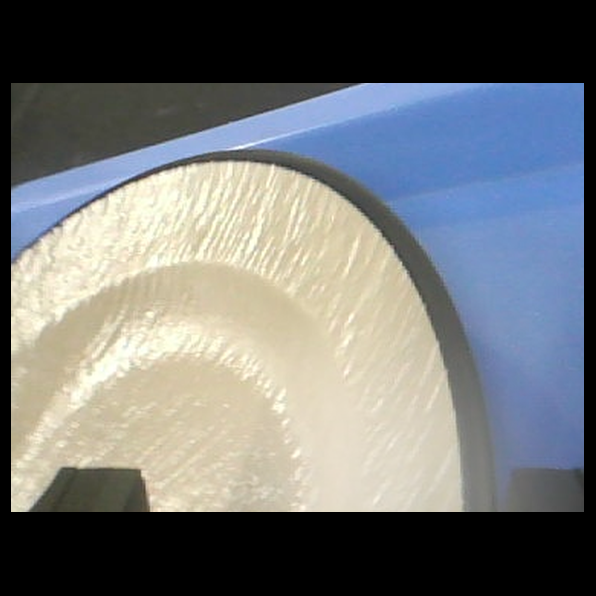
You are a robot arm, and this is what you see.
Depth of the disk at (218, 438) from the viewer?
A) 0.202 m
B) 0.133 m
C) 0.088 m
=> A
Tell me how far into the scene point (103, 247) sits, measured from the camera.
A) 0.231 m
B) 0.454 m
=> A
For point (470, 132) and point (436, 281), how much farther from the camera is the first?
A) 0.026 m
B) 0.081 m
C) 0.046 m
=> C
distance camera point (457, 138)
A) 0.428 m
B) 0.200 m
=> B
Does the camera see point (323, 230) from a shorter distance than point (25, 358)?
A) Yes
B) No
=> A
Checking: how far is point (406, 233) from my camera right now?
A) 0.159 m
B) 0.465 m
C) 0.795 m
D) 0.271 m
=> A
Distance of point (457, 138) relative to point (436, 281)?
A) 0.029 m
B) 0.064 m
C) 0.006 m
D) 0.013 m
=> B
